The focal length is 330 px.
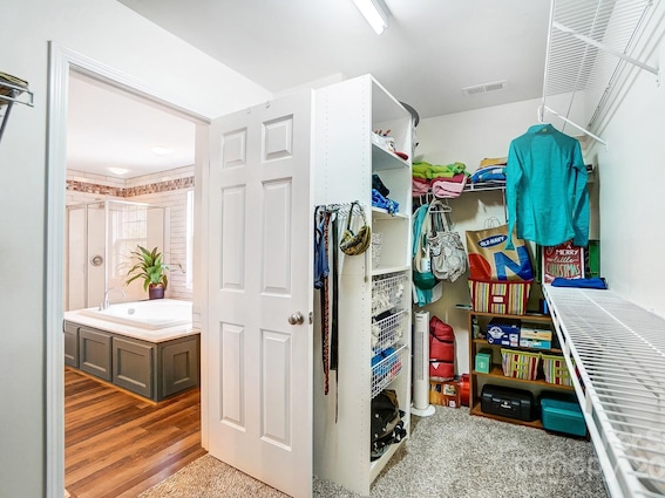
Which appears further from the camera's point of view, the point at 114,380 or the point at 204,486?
the point at 114,380

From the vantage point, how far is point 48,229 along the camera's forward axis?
144cm

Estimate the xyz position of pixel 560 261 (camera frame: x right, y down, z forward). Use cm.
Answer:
(161, 9, 226)

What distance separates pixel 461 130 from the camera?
2890mm

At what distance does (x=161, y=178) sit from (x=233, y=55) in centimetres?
352

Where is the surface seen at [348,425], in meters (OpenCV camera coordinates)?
(0.09, 0.94, 1.75)

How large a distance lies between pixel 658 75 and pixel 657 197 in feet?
1.36

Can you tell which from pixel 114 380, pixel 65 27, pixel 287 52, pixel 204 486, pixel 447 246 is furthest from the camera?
pixel 114 380

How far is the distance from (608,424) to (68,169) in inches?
241

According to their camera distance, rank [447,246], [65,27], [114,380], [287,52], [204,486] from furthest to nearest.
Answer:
[114,380] > [447,246] > [287,52] > [204,486] > [65,27]

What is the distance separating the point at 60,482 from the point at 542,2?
312 centimetres

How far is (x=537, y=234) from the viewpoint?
2.19 meters

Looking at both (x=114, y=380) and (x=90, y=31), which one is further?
(x=114, y=380)

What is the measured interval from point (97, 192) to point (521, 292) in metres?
5.85

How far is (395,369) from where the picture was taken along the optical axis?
2.06m

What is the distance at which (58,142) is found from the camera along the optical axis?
147 cm

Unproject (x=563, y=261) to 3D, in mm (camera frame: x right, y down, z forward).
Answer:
(1630, 90, 2252)

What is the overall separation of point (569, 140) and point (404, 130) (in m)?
1.10

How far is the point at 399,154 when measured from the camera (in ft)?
6.92

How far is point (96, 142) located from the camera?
3.81 meters

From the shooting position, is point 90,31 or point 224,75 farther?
point 224,75

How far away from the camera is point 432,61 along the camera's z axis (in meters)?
2.14

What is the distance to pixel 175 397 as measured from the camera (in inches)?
116
